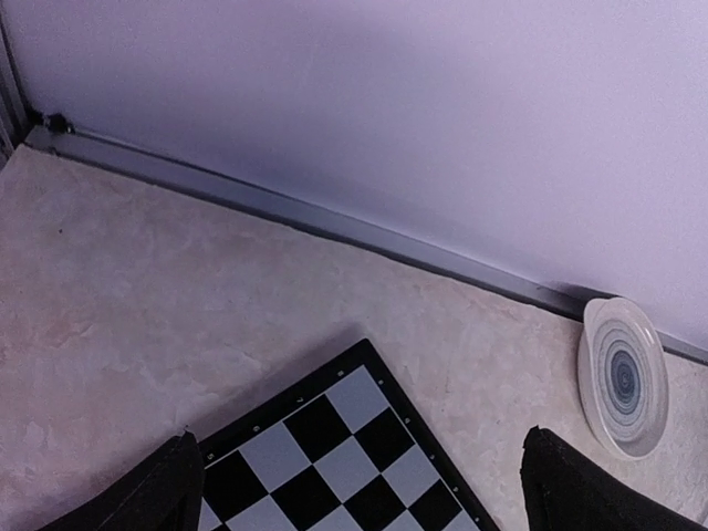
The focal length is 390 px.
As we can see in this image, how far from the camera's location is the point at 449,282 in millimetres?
323

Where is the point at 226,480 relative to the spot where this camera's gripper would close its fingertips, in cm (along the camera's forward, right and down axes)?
(9.5, -7.4, 7.0)

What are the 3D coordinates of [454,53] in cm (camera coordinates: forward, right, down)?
(19.0, 5.5, -11.8)

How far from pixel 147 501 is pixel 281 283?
20.4cm

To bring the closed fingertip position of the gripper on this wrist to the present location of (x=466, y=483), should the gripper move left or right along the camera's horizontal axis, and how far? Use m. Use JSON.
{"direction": "right", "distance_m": 0.077}

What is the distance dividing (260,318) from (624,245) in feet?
1.065

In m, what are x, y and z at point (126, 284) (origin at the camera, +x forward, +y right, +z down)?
(0.226, -0.149, 0.012)

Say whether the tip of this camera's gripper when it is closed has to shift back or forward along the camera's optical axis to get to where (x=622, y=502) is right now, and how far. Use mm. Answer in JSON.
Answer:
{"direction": "back", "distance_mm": 41}

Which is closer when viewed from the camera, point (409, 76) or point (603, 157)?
point (409, 76)

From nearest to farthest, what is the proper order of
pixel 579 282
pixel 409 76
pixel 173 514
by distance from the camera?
pixel 173 514, pixel 409 76, pixel 579 282

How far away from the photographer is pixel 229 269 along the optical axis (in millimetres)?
257

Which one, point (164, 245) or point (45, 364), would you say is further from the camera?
point (164, 245)

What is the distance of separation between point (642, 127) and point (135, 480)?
0.304 metres

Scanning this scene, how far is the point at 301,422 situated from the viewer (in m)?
0.218

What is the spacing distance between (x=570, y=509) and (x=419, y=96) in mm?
221

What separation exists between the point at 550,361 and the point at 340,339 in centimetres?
20.9

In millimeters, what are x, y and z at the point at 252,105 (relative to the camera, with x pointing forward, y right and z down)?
(243, -69, -108)

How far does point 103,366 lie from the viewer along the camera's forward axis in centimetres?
20.0

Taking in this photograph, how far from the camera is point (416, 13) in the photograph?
0.173 meters

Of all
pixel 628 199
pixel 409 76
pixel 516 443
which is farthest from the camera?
pixel 516 443

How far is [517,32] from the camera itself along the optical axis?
0.557ft

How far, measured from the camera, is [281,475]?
0.201 meters

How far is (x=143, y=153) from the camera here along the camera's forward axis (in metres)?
0.284

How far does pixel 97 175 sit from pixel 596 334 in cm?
48.1

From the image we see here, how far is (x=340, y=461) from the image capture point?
0.709ft

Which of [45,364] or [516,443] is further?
[516,443]

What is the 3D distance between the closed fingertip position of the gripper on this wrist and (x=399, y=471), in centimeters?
15.7
